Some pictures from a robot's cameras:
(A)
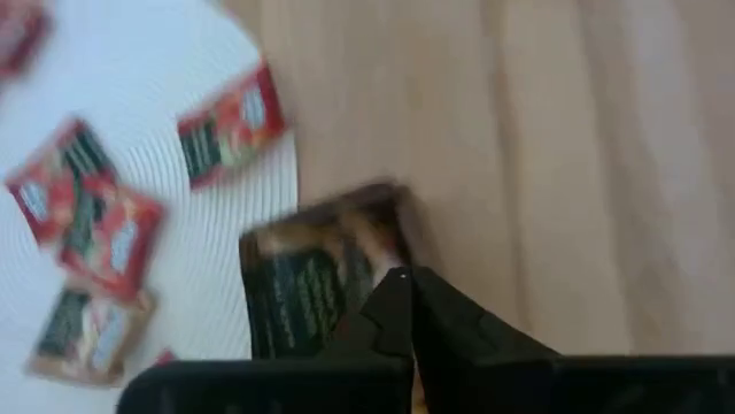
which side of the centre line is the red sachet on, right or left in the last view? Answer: Left.
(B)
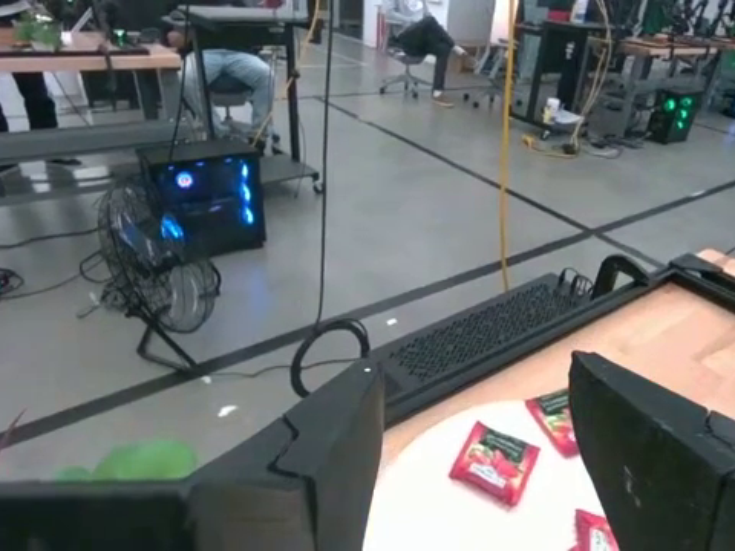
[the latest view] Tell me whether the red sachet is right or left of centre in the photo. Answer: Right.
